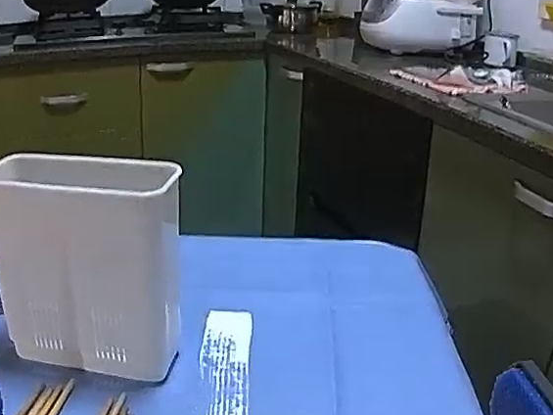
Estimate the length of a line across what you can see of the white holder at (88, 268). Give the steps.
Actual size: about 16.7 cm
Edge pixels: (76, 369), (79, 156)
Apparent size = sqrt((79 - 76)^2 + (369 - 156)^2) = 213 px
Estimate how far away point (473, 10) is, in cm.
152.5
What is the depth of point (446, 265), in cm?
107.4
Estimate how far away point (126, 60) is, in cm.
172.7
